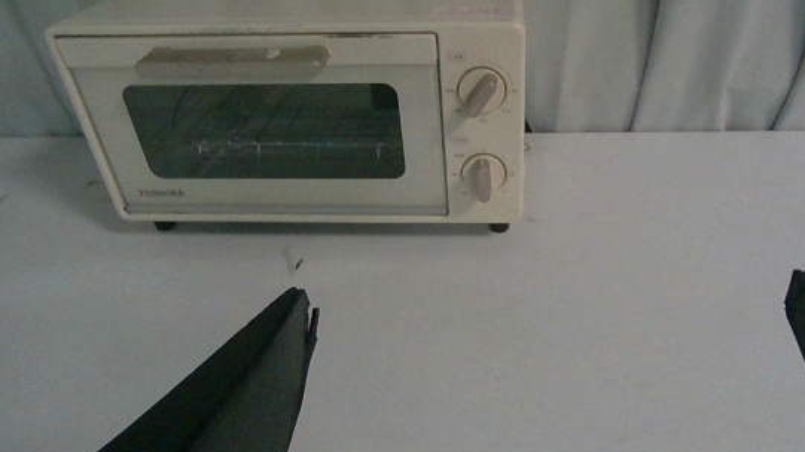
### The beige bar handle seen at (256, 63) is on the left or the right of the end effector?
left

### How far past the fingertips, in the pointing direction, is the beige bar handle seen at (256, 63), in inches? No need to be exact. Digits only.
11

